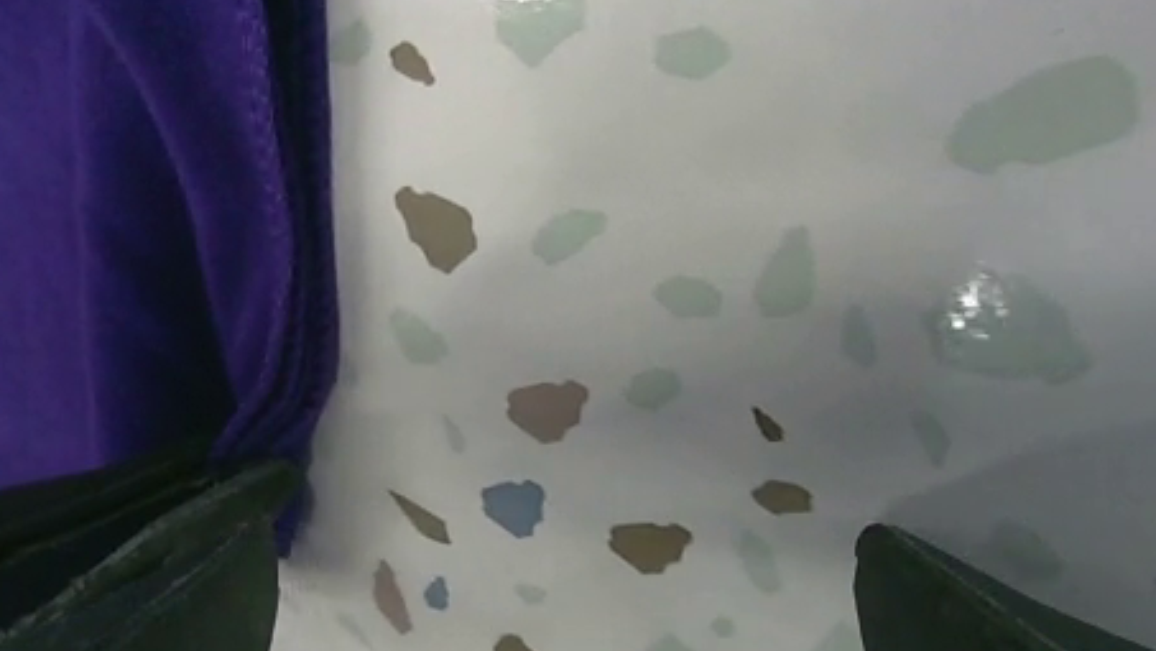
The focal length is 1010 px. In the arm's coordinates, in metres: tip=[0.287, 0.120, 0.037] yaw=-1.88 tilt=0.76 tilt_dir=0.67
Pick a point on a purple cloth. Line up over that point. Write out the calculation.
Purple cloth: pixel (39, 126)
Spot straight below the gripper: (677, 469)
Error right in the picture: about -0.168 m
Error up in the picture: about 0.039 m
Picture right, in the arm's axes = (cos(yaw), sin(yaw)) = (cos(-1.88), sin(-1.88)) = (-0.304, -0.953)
Picture up, in the arm's axes = (-sin(yaw), cos(yaw)) = (0.953, -0.304)
Move = error right * picture right + error up * picture up = -0.168 * (-0.304, -0.953) + 0.039 * (0.953, -0.304) = (0.088, 0.148) m
Goal = tip + move = (0.287, 0.120) + (0.088, 0.148) = (0.375, 0.268) m
Length of the move = sqrt(0.088^2 + 0.148^2) = 0.172 m
Lined up before moving (within 0.02 m)? 0.172 >= 0.02, so no
